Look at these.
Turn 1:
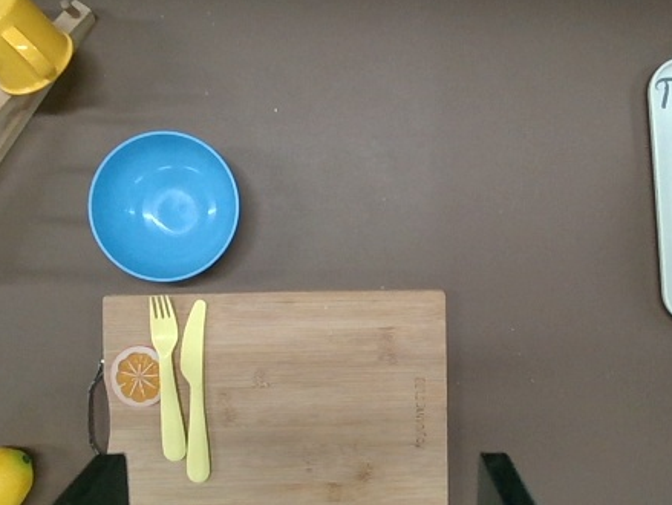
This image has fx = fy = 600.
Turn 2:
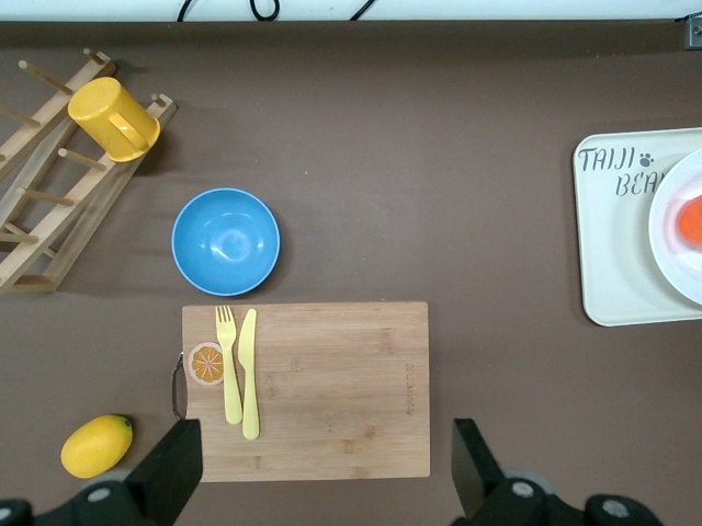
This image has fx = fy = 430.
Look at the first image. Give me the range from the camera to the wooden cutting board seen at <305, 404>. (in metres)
0.572
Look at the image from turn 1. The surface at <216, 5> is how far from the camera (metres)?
0.582
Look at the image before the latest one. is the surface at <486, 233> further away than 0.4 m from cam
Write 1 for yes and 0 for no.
1
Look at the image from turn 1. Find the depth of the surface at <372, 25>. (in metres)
0.584
